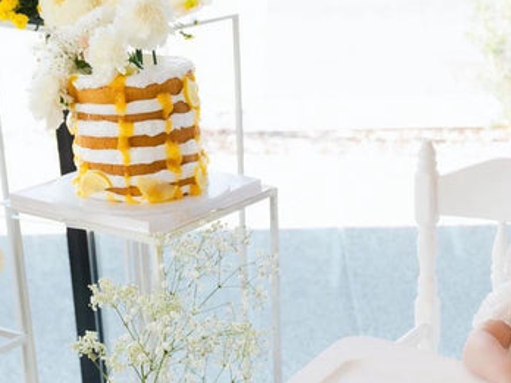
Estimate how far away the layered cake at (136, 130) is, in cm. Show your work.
Edges: (163, 58), (162, 202)
Physical span ≈ 20.8 cm
Span in pixels = √((163 − 162)² + (202 − 58)²) = 144 px
Focal length ≈ 1110 px
Depth = focal length × physical span / span in pixels = 1110 × 20.8 / 144 = 160.3 cm
